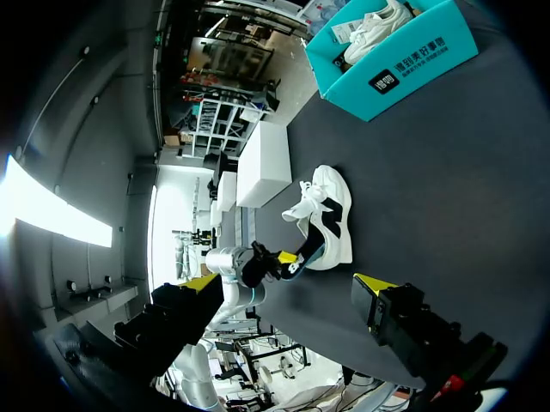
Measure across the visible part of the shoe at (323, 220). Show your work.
True size ≈ 24.3 cm
Edges: (305, 182), (344, 263)
Apparent size = √((344 - 305)² + (263 - 182)²) = 90 px
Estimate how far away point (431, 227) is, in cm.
25.9
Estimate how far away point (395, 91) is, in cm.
28.0
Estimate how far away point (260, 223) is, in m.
1.027
